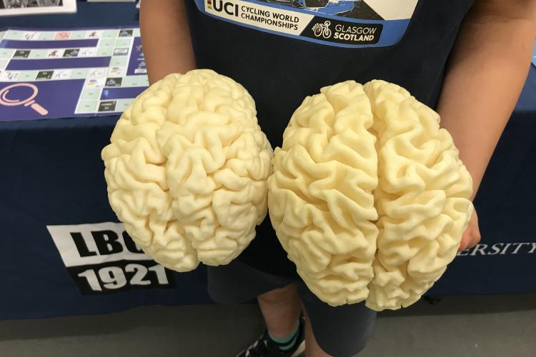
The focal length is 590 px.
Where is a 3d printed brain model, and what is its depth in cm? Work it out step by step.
Position in the image: (369, 195)
Opposite edges: (351, 82), (386, 307)
Size in the image = sqrt((386 - 351)**2 + (307 - 82)**2) = 228 px
Real size ~ 16.5 cm
Depth = focal length * real size / size in the image = 590 * 16.5 / 228 = 42.7 cm
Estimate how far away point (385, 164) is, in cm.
41.7
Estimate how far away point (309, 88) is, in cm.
51.2
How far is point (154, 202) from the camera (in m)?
0.434
